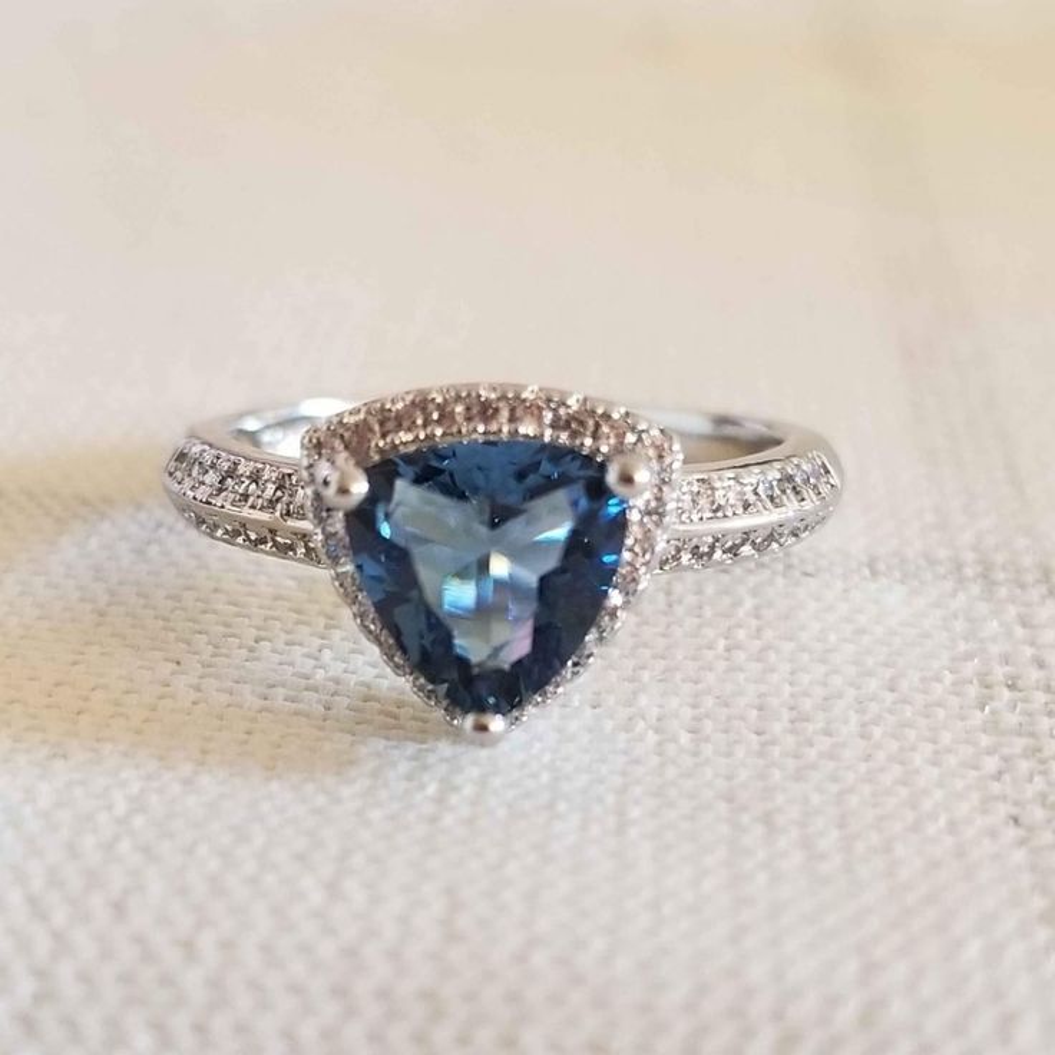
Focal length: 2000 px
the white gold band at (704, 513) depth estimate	6.1 centimetres
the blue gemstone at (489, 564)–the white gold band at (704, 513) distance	0.8 centimetres
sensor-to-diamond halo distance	5.6 centimetres
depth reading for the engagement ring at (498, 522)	5.6 centimetres
